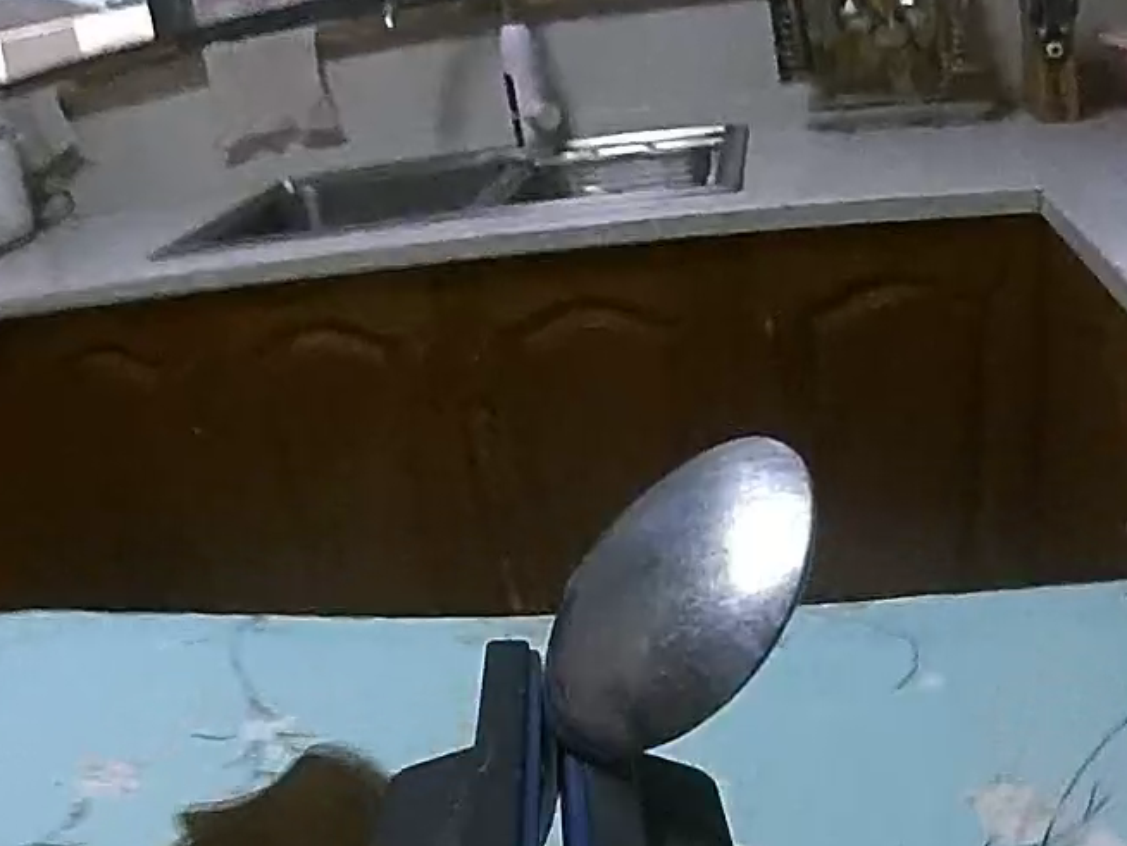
The length of the spoon @ column 679, row 602 is about 37mm.
The distance from the camera to the spoon @ column 679, row 602 is 100mm.
